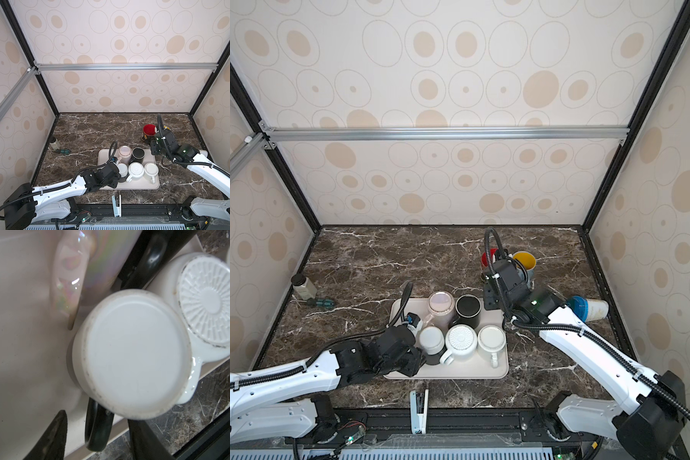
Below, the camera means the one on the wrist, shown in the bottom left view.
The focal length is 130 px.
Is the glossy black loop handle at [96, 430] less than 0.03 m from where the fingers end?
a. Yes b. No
a
